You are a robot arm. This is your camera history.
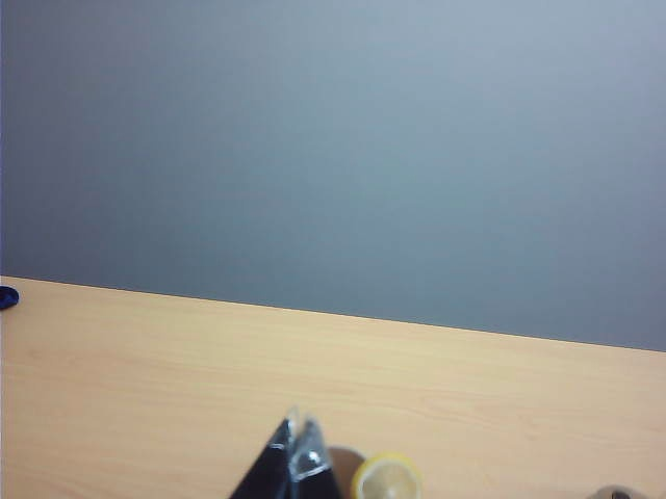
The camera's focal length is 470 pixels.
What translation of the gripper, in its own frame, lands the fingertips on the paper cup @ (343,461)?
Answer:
right: 0.9 cm, down: 24.6 cm, forward: 18.1 cm
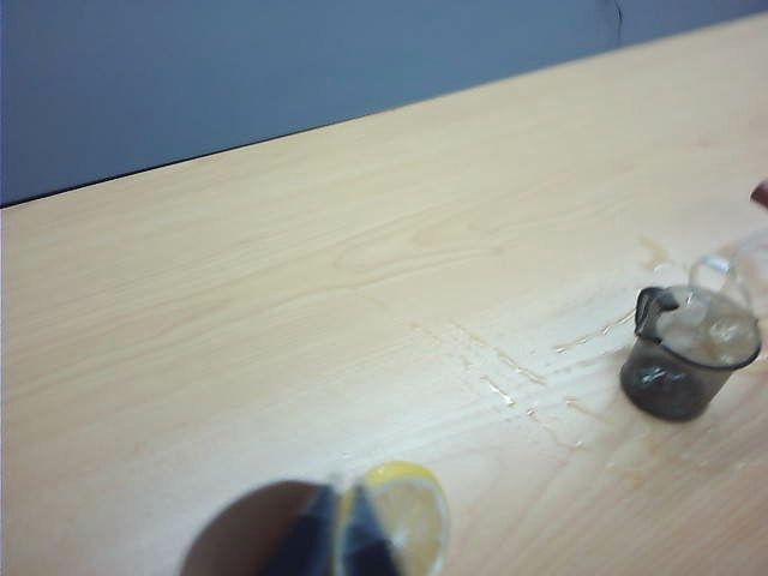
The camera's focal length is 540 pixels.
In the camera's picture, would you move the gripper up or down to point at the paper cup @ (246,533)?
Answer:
down
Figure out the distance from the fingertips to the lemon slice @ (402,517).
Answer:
10.6 cm
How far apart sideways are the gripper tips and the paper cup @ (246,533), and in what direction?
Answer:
left: 4.6 cm
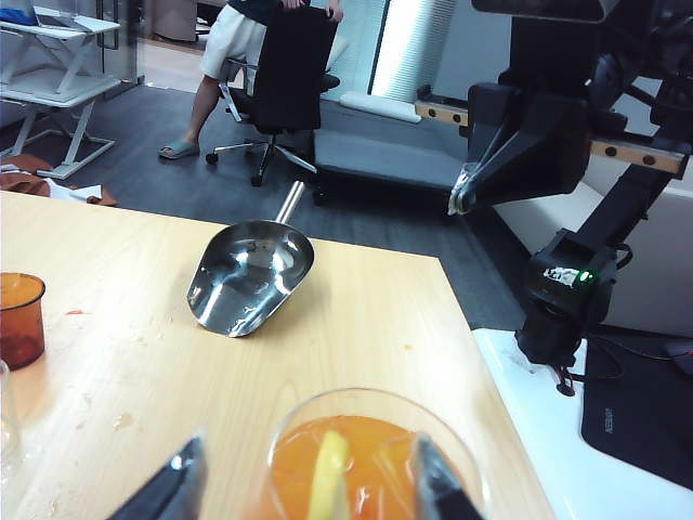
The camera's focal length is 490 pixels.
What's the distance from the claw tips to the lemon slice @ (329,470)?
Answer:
5.6 cm
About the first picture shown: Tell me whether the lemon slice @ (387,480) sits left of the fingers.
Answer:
no
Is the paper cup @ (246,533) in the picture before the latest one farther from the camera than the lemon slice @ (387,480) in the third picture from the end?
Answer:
no
